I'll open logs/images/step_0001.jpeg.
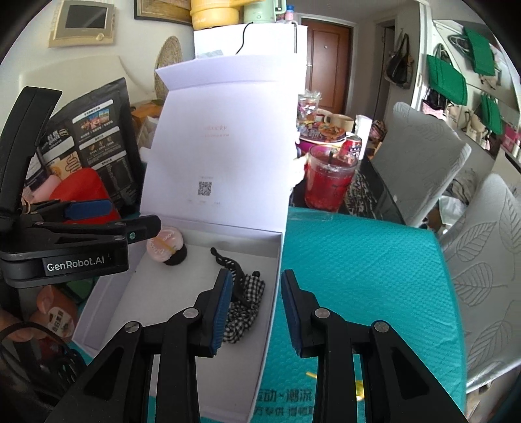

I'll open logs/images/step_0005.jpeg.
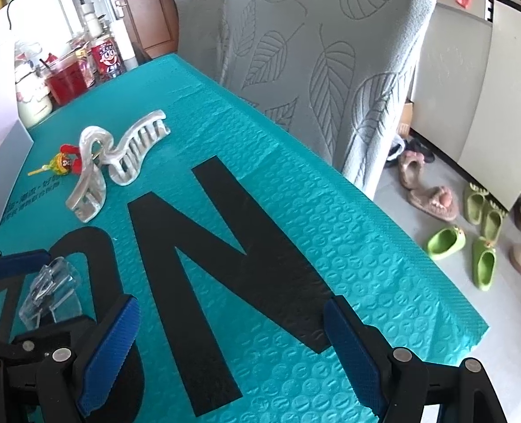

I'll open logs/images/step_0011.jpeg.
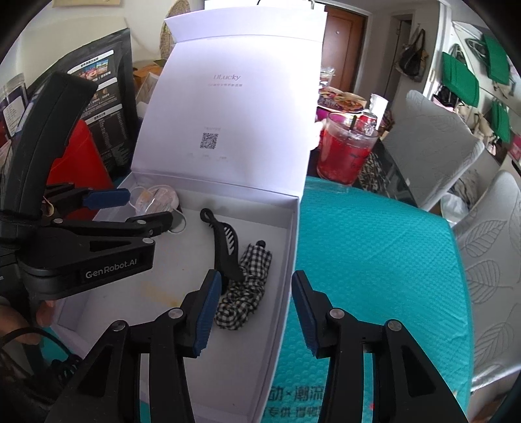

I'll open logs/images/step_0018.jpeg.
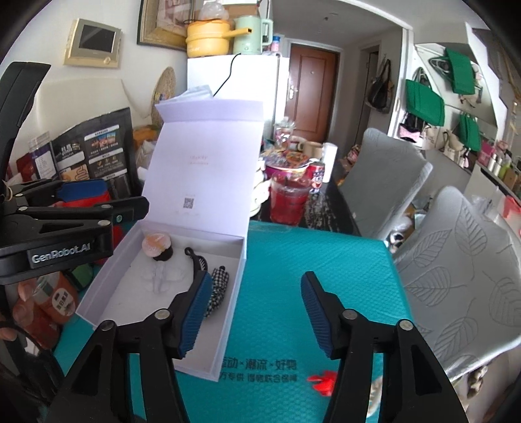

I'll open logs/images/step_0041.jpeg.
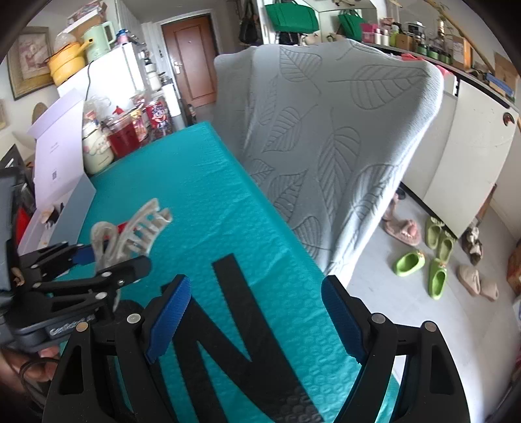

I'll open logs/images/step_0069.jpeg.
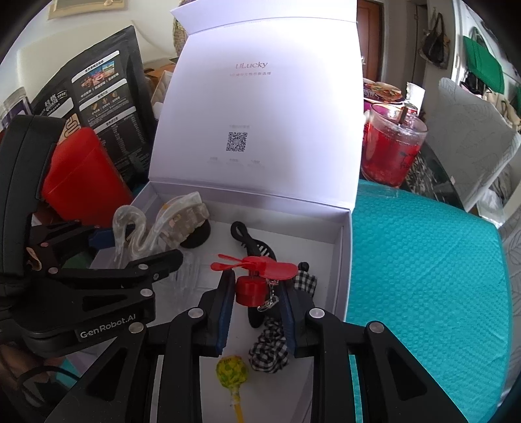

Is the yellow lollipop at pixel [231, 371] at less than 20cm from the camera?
Yep.
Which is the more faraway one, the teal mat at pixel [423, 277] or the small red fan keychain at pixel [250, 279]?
The teal mat.
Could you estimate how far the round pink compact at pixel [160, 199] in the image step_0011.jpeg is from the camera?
21.7cm.
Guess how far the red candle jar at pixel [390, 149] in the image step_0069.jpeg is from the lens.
20.1cm.
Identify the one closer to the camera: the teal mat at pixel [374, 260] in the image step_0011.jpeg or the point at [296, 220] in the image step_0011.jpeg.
The point at [296, 220] in the image step_0011.jpeg.
